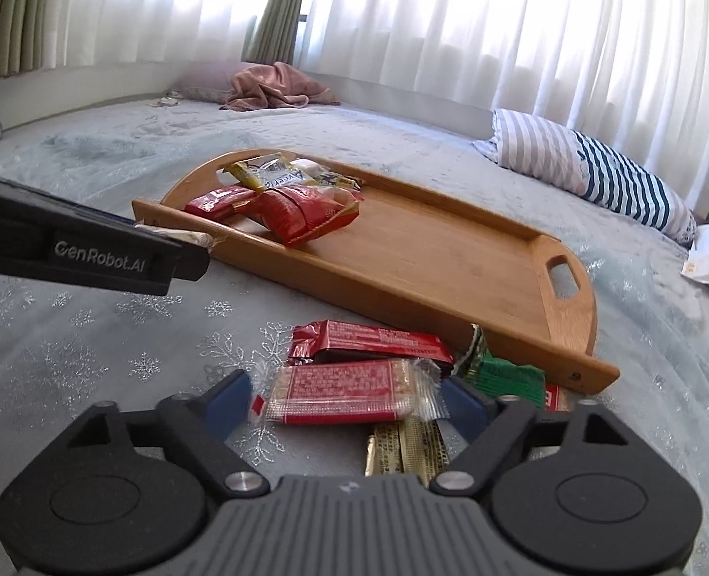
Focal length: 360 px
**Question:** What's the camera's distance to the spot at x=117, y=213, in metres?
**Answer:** The depth is 0.275 m.

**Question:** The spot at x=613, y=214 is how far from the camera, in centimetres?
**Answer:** The camera is 87.5 cm from the spot at x=613, y=214.

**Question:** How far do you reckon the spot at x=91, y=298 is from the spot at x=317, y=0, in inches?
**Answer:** Looks like 70.6 in.

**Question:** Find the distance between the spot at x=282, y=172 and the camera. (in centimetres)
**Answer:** I'd say 36.0 cm.

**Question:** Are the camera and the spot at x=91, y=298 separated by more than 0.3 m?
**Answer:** Nope.

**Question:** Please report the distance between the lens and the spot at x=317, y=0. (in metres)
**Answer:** Approximately 1.323 m.

